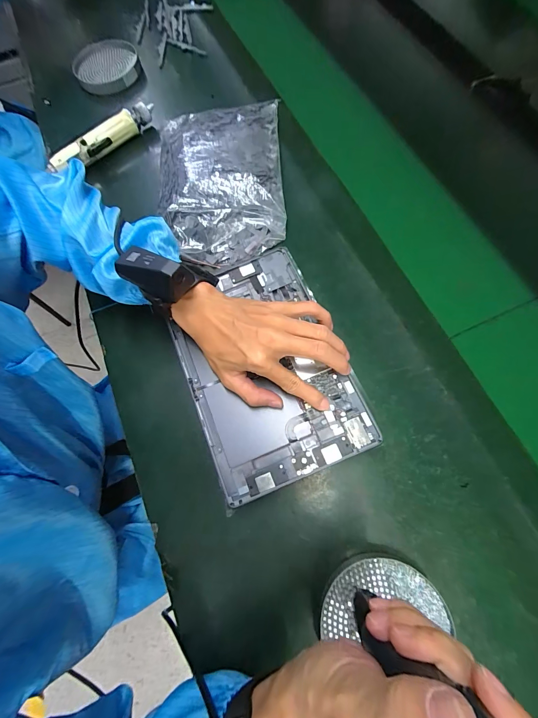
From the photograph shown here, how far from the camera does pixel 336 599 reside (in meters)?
0.280

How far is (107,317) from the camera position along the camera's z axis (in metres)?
0.402

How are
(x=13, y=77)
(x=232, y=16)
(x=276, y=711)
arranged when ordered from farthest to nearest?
(x=13, y=77) → (x=232, y=16) → (x=276, y=711)

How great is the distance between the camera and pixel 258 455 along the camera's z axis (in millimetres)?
311

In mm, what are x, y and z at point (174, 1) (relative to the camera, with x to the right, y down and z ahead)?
(-183, -687, 581)

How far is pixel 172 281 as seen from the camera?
0.264 meters

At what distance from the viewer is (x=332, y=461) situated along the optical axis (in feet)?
0.983

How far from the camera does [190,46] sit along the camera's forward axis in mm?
552

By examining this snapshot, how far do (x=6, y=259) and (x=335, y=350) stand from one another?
0.314 meters

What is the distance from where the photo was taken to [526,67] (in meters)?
0.788

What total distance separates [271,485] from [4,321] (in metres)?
0.268

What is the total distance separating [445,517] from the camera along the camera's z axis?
304mm

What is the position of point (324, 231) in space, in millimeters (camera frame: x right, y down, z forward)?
(78, -179, 423)

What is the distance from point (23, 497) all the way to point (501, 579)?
1.353 ft

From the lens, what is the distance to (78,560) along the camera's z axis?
280 millimetres

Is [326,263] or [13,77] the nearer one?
[326,263]

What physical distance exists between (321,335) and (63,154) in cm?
48.1

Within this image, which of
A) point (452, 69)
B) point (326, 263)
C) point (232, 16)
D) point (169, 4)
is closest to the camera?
point (326, 263)

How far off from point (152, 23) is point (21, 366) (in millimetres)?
747

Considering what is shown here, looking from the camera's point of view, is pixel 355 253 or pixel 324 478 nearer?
pixel 324 478

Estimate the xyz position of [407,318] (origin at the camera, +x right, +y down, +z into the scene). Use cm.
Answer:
(16.9, -5.0, 36.7)

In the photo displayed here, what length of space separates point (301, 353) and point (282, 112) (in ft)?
1.413

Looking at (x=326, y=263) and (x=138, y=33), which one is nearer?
(x=326, y=263)
